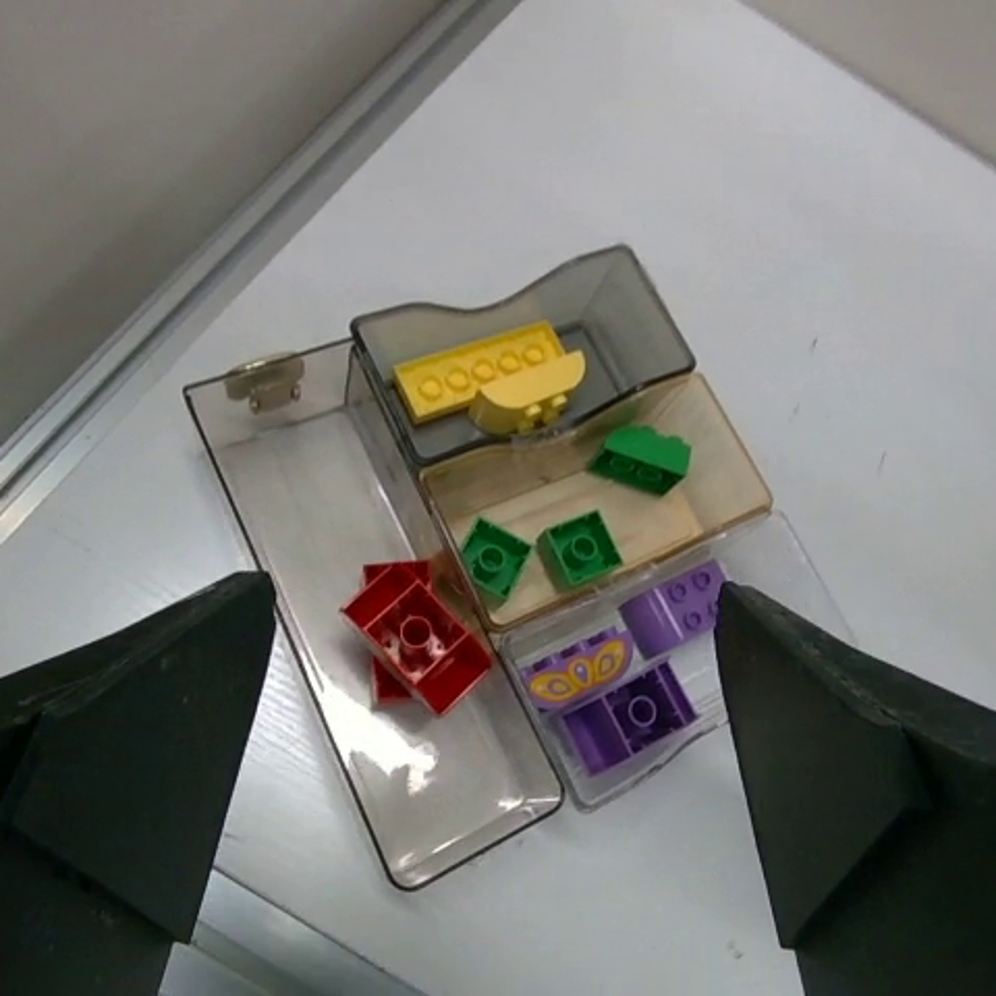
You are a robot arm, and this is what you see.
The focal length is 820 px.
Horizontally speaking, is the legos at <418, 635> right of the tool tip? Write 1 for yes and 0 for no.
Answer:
0
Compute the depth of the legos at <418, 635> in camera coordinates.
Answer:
The depth is 35.4 centimetres.
